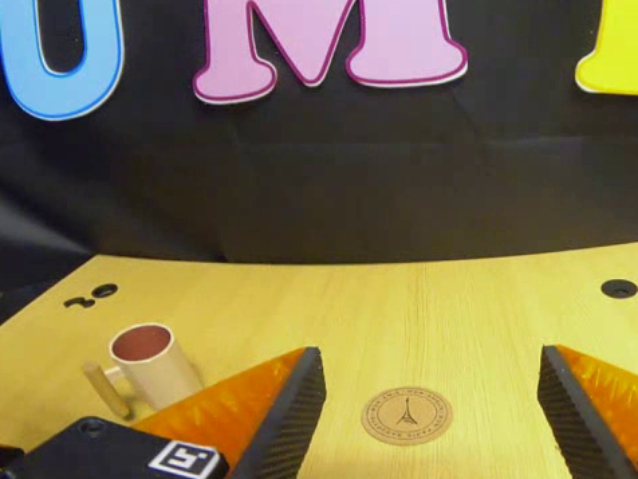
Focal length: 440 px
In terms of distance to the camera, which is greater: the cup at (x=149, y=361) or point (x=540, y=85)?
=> point (x=540, y=85)
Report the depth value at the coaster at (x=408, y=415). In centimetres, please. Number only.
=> 39.9
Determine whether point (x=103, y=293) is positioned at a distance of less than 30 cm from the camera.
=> no
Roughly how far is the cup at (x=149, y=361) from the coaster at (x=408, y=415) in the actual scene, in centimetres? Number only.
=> 25.8
